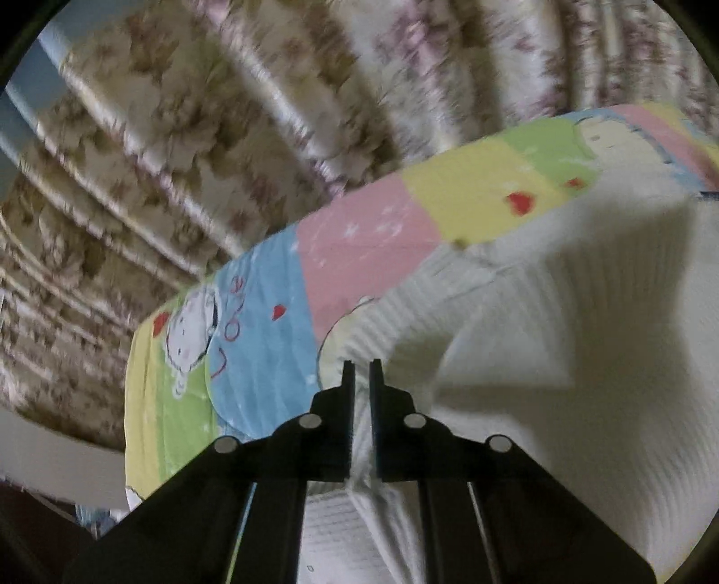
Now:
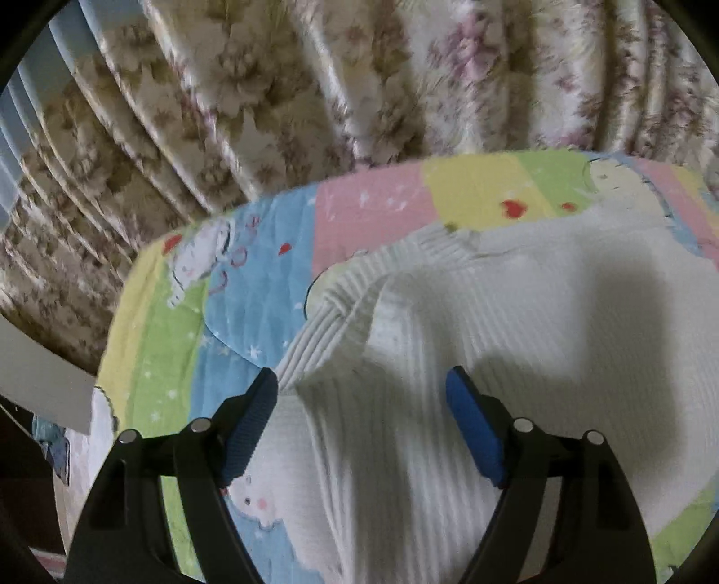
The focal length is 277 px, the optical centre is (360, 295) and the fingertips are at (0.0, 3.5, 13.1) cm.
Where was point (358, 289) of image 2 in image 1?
[377, 351]
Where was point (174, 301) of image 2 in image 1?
[178, 390]
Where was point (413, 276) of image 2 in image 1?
[438, 318]
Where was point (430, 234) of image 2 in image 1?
[441, 260]
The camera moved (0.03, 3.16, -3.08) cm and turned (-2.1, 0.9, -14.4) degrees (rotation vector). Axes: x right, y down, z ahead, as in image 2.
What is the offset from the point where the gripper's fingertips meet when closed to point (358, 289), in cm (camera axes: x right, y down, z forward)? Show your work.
In image 1: (377, 351)
Lens distortion: small
Corrected for the turn = (377, 351) rotated by (2.1, -0.9, 14.4) degrees = (359, 342)
Parallax in y = 342 - 289 = 53 px
Pixels from centre = 342 - 295 = 47 px
Depth = (focal length × move down - pixels from centre × move ahead) / parallax = (277 × 3.16 - 47 × (-3.08)) / 53 = (875.32 - (-144.76)) / 53 = 1020.08 / 53 = 19.2 cm
Right of the camera = (x - centre x) × depth / focal length = (358 - 360) × 19.2 / 277 = -0.1 cm
Down from the camera = (y - centre y) × depth / focal length = (289 - 295) × 19.2 / 277 = -0.4 cm
Offset = (right, down, depth) - fingertips = (-0.1, -0.4, 19.2) - (0.0, 3.5, 13.1) = (-0.1, -3.9, 6.1) cm
Between the fingers? no
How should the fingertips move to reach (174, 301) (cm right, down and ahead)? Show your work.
In image 1: (178, 390)
Lens distortion: too large to triangulate
Depth by eye ≈ 25.5 cm
Right of the camera ≈ -20.4 cm
Down from the camera ≈ 0.6 cm
Offset = (right, down, depth) - fingertips = (-20.4, 0.6, 25.5) - (0.0, 3.5, 13.1) = (-20.4, -2.9, 12.4) cm
Between the fingers? no
